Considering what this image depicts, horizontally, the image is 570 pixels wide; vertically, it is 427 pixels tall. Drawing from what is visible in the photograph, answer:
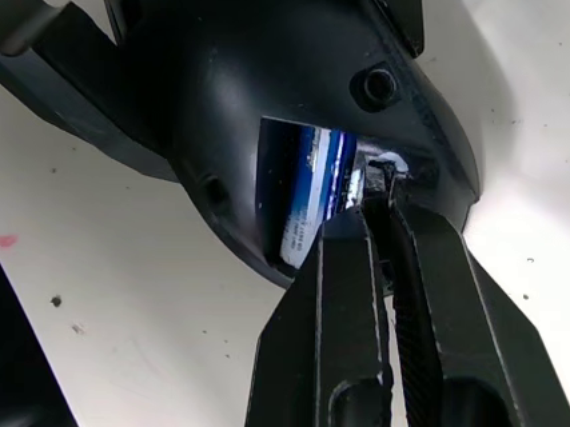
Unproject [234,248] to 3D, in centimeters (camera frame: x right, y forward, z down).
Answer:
(-1.1, 12.0, 0.8)

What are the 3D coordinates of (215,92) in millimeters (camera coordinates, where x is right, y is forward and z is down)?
(-14, 108, -25)

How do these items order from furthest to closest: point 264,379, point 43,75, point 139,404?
point 139,404 → point 43,75 → point 264,379

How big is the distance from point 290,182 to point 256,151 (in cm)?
1.1

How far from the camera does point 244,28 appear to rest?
0.342 ft

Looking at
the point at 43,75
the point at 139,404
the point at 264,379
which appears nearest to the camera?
the point at 264,379

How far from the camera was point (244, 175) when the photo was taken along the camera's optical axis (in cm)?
11.0

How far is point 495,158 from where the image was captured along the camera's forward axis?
117mm

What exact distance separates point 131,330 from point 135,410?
0.082ft

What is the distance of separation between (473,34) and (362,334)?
0.082 metres

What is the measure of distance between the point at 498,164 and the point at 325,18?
0.053 meters

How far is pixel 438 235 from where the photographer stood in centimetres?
7.9

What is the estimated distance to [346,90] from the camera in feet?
0.331

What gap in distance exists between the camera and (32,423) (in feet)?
0.972

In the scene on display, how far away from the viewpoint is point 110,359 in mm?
160

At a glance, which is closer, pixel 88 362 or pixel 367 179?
pixel 367 179

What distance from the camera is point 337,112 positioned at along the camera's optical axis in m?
0.102

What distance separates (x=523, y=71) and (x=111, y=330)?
13.1 centimetres

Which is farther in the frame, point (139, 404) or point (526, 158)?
point (139, 404)

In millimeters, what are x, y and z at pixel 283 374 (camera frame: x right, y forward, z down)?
(0, 62, 19)

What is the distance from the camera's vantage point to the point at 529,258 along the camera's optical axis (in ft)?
0.390

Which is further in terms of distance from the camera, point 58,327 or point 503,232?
point 58,327

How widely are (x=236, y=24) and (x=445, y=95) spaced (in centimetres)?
5.0
